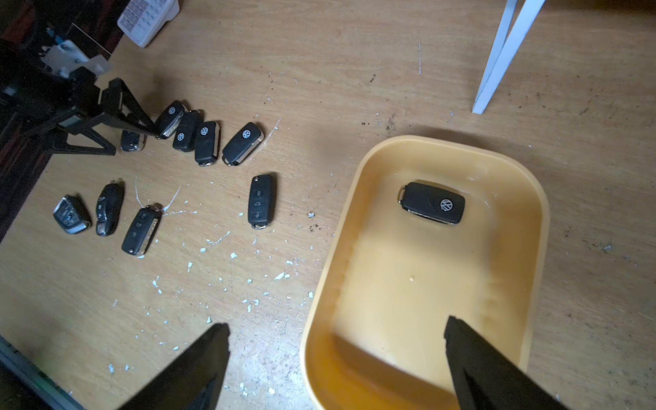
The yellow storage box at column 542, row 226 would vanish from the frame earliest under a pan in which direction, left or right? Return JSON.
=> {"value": "left"}
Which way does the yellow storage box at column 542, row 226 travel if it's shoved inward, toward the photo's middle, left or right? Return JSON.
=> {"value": "left"}
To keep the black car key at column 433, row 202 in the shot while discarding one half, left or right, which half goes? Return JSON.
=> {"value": "left"}
